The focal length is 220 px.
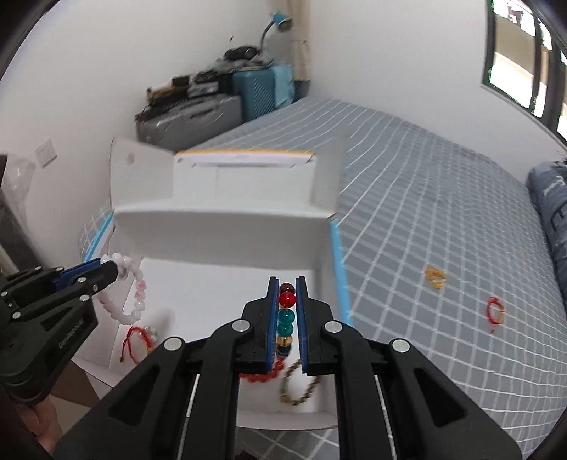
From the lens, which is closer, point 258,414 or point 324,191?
point 258,414

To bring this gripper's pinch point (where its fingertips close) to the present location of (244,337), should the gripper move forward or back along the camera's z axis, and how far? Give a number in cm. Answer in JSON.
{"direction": "back", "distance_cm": 5.6}

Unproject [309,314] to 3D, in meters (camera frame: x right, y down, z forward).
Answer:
(0.009, 0.037, 0.090)

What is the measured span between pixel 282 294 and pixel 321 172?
339mm

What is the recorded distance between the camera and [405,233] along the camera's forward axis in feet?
1.443

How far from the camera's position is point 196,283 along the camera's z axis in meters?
0.323

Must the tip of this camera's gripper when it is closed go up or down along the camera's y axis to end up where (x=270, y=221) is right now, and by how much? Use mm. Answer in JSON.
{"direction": "up", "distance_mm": 48}

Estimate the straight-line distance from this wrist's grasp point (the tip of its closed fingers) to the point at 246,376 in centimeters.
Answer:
19.3

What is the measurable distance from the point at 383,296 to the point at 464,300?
190 mm

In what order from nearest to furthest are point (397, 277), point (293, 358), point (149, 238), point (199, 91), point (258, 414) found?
point (258, 414) → point (293, 358) → point (149, 238) → point (397, 277) → point (199, 91)

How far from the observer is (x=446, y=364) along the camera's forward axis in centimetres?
22.6

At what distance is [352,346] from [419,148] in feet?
3.273

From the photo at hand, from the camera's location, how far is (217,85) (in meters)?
0.775

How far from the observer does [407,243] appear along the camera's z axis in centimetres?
41.6

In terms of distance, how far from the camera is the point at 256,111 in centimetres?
94.7

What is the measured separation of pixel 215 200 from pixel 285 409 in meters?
0.437

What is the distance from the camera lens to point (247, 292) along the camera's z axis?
320 millimetres

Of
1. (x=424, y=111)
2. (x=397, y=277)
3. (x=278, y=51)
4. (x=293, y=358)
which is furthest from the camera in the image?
(x=278, y=51)

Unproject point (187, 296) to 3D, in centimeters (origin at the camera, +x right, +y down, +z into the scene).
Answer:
(-16.1, 10.4, 30.6)

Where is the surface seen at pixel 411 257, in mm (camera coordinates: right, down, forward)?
(245, 54, 386)

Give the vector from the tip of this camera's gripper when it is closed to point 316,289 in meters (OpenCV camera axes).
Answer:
(0.041, 0.054, 0.198)

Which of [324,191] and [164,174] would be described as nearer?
[324,191]

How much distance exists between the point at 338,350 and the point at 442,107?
4.059 ft

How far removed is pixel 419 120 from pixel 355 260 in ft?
3.286

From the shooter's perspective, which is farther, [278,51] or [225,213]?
[278,51]

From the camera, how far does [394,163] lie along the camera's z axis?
0.699m

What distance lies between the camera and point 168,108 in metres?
0.681
